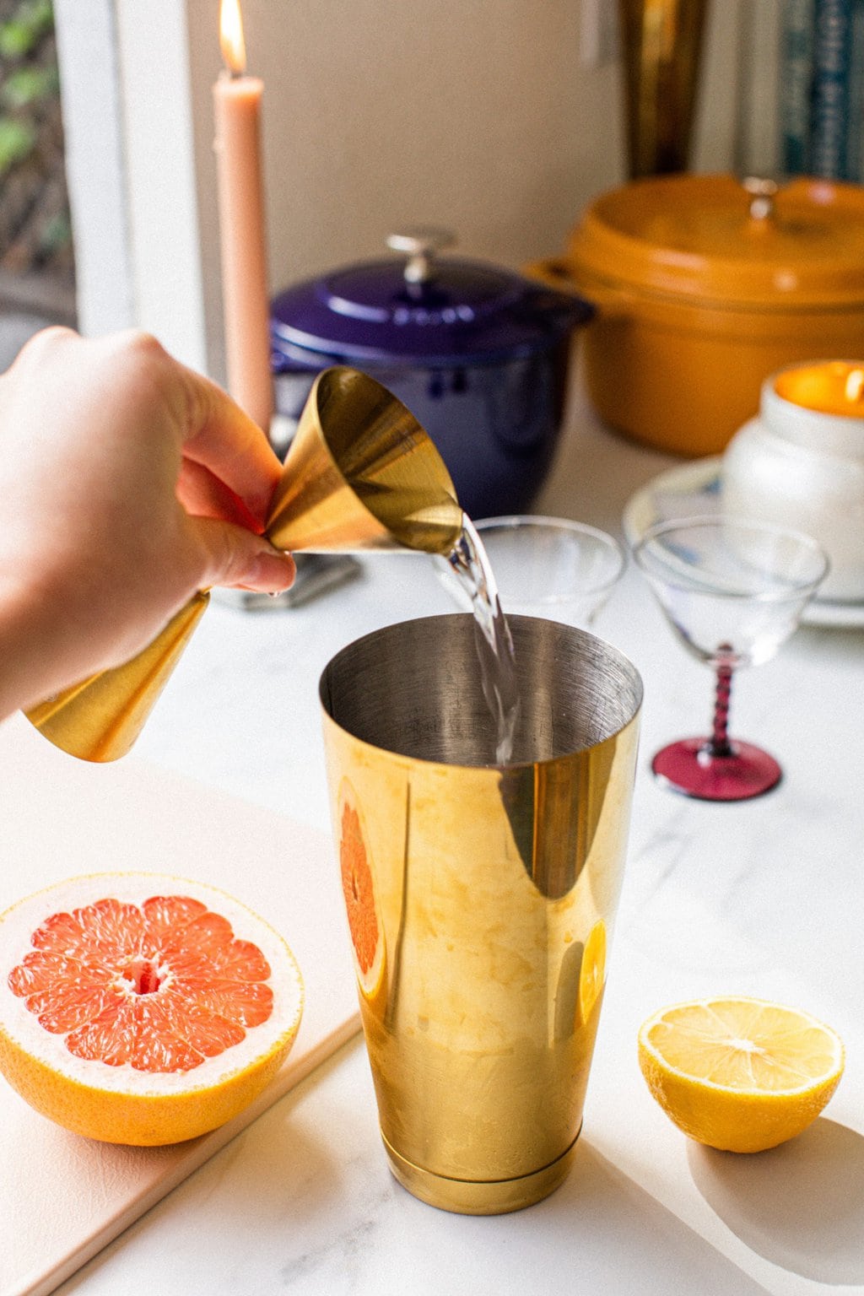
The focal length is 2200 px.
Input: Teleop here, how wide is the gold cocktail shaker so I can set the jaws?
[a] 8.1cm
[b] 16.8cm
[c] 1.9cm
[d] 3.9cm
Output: [a] 8.1cm
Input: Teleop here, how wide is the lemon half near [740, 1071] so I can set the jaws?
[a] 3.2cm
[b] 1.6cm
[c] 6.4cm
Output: [c] 6.4cm
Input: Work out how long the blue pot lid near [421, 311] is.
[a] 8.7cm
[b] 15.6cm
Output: [b] 15.6cm
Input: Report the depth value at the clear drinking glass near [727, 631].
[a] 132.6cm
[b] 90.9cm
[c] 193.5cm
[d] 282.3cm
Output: [b] 90.9cm
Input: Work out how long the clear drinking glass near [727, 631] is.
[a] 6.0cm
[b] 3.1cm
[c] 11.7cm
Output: [c] 11.7cm
